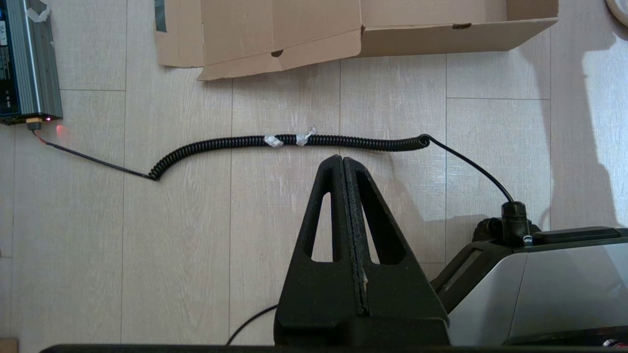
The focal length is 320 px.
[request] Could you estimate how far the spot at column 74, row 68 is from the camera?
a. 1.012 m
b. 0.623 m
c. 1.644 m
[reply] b. 0.623 m
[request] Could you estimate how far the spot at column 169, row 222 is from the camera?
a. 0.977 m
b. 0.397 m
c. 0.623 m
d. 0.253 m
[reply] c. 0.623 m
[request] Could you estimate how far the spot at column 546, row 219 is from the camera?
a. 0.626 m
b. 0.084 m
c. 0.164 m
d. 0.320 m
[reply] a. 0.626 m
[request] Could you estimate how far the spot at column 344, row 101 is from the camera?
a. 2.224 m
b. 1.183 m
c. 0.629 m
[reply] c. 0.629 m
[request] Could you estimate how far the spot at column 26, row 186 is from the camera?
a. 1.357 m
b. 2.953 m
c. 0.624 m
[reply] c. 0.624 m
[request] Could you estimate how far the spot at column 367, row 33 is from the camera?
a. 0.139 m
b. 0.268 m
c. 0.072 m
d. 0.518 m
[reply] d. 0.518 m
